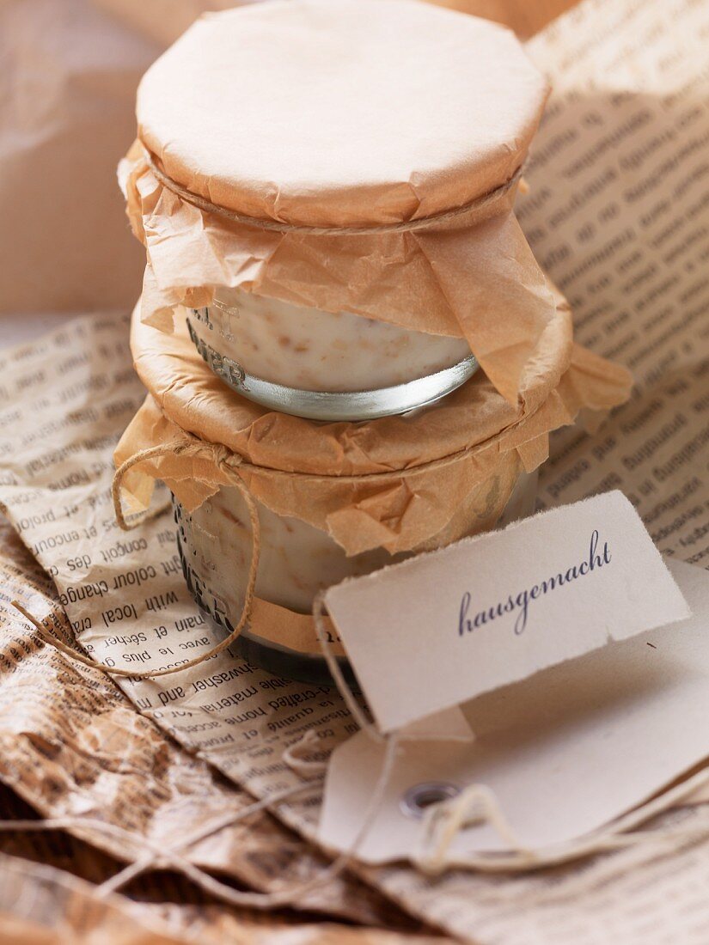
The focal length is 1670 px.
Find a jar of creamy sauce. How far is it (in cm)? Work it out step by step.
Pixel: (284, 568)
Endpoints: (187, 582), (533, 509)
Apparent size = sqrt((533 - 187)**2 + (582 - 509)**2) = 354 px
Real size ~ 7.6 cm
Depth = focal length * real size / apparent size = 1670 * 7.6 / 354 = 35.9 cm
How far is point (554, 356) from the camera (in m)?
0.358
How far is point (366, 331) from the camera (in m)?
0.329
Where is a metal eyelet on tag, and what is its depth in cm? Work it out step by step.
Pixel: (426, 796)
Endpoints: (399, 808), (455, 785)
Apparent size = sqrt((455 - 399)**2 + (808 - 785)**2) = 61 px
Real size ~ 1.2 cm
Depth = focal length * real size / apparent size = 1670 * 1.2 / 61 = 32.9 cm
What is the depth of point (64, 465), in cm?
42.7
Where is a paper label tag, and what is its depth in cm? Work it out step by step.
Pixel: (501, 607)
Endpoints: (348, 655), (657, 554)
Apparent size = sqrt((657 - 348)**2 + (655 - 554)**2) = 325 px
Real size ~ 6.6 cm
Depth = focal length * real size / apparent size = 1670 * 6.6 / 325 = 33.9 cm
